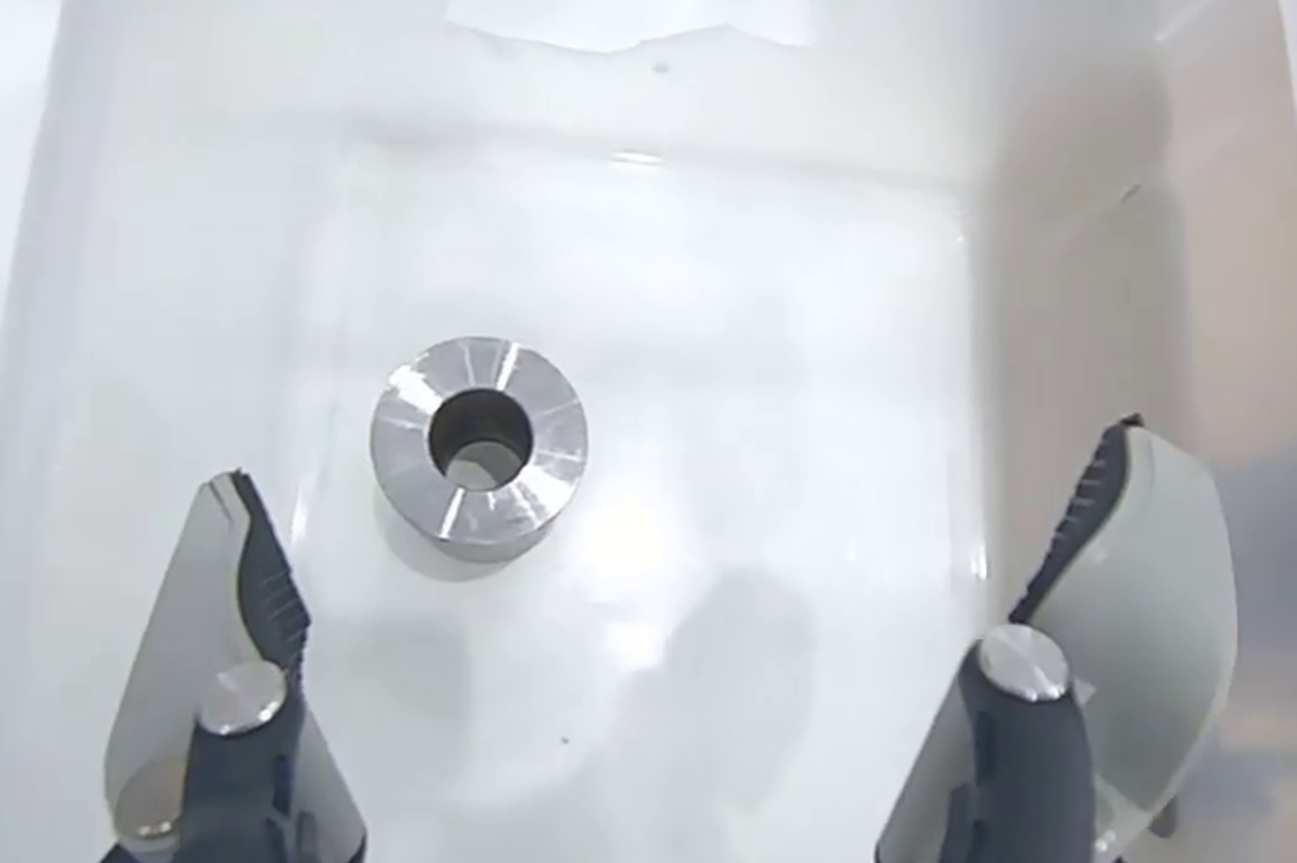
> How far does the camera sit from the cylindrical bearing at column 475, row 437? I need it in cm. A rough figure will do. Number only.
16
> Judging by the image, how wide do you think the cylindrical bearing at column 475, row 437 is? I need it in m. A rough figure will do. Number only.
0.04
